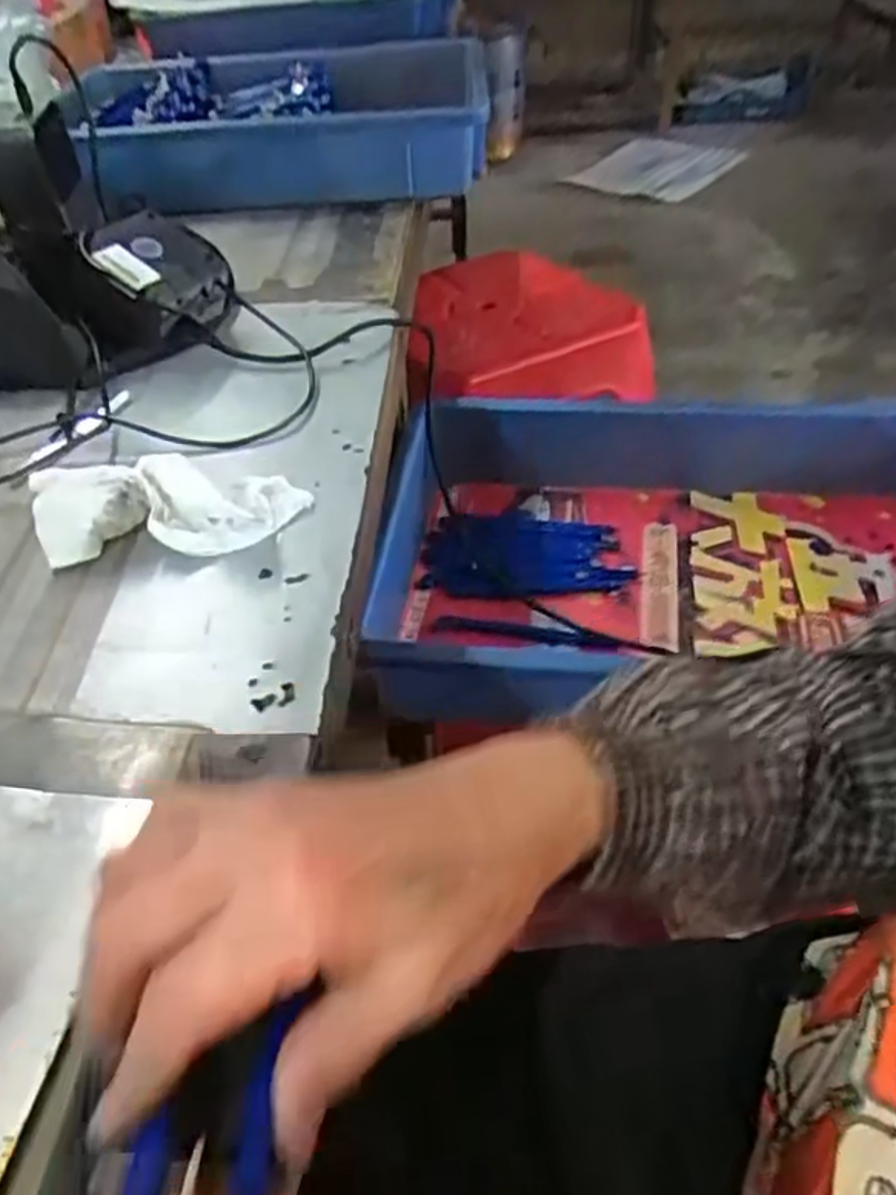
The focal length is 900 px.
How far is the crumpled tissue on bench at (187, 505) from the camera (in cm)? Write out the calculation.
Edge pixels: (32, 518), (312, 495)
Physical span ≈ 14.0 cm
Apparent span = sqrt((312 - 32)^2 + (518 - 495)^2) = 281 px
Distance from the camera = focal length * physical span / apparent span = 900 * 14.0 / 281 = 44.8 cm
